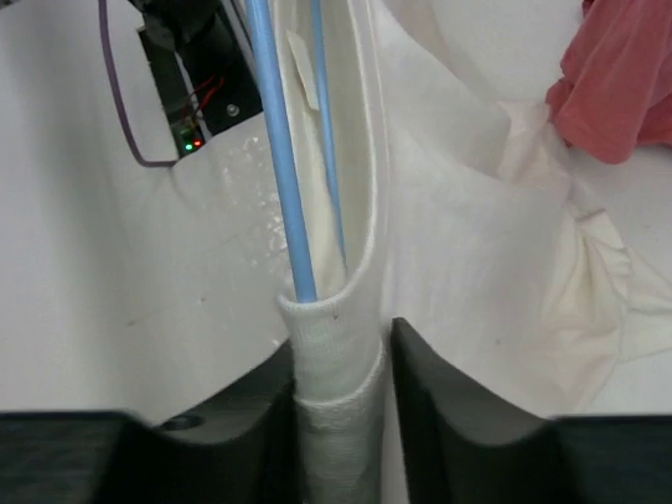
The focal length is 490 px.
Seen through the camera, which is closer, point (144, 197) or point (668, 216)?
point (668, 216)

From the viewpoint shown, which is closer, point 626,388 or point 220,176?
point 626,388

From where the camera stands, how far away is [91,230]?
0.57 m

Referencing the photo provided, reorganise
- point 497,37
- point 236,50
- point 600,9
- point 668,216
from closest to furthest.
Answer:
point 600,9 < point 668,216 < point 497,37 < point 236,50

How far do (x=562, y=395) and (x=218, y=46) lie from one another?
1.628 feet

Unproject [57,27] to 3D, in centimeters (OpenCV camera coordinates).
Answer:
(-37.4, -30.2, 66.9)

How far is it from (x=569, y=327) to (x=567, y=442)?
1.371 feet

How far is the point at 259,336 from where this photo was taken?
19.14 inches

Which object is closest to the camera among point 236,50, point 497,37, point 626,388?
point 626,388

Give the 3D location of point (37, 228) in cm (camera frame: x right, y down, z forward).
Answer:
(-34.9, -2.8, 58.5)

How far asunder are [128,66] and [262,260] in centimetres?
32.9

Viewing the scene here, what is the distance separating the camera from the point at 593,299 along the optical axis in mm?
411

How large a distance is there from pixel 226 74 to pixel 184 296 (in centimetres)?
26.1

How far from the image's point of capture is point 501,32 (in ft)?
1.73

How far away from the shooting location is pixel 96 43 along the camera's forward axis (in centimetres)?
64.6

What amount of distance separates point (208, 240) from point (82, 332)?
0.17m

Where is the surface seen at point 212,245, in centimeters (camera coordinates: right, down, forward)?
(-13.1, -0.7, 52.7)

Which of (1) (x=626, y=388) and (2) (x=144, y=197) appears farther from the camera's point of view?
(2) (x=144, y=197)

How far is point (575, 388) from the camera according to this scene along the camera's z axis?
40.0 centimetres

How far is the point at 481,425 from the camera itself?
0.07 metres

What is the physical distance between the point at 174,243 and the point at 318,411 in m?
0.47

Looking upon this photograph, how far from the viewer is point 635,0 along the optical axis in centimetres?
28.8

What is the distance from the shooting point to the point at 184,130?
0.58 metres
